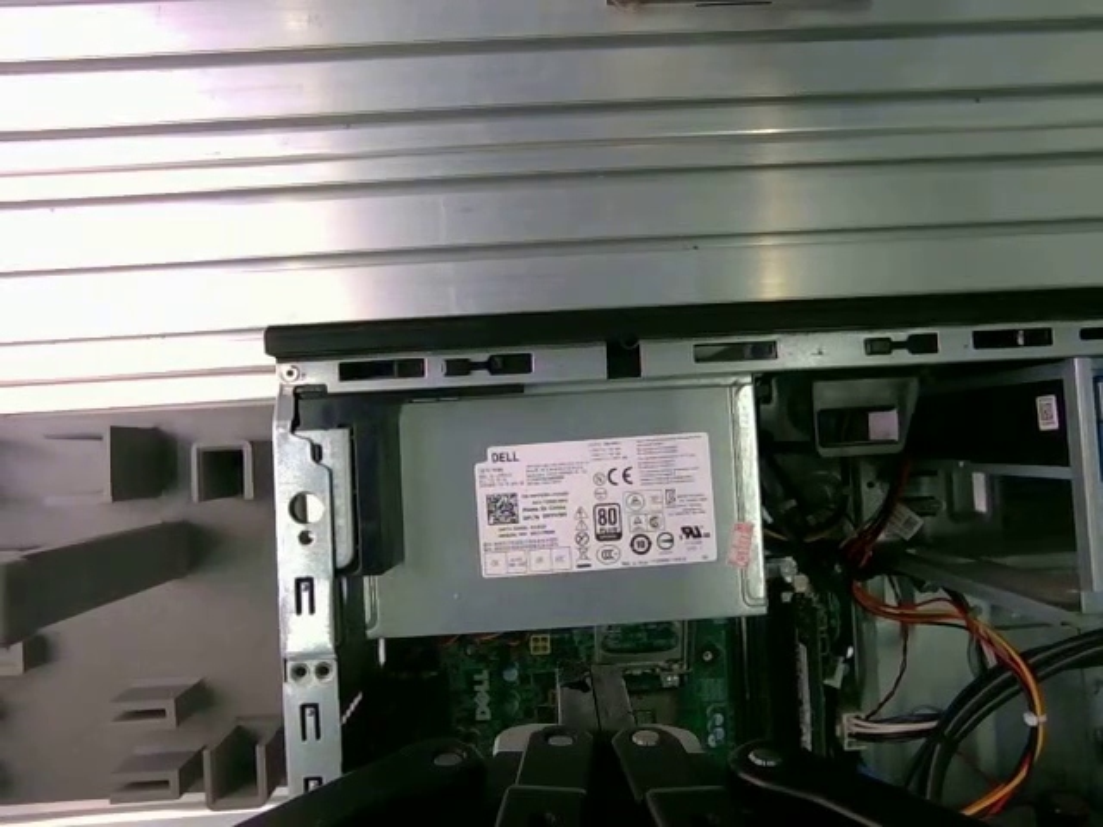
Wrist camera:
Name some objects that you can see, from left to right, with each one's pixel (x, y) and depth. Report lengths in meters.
- gray plastic panel: [218, 622]; 0.369 m
- green circuit board: [674, 672]; 0.360 m
- black cable: [778, 472]; 0.371 m
- orange wire: [986, 634]; 0.301 m
- black cable: [995, 688]; 0.295 m

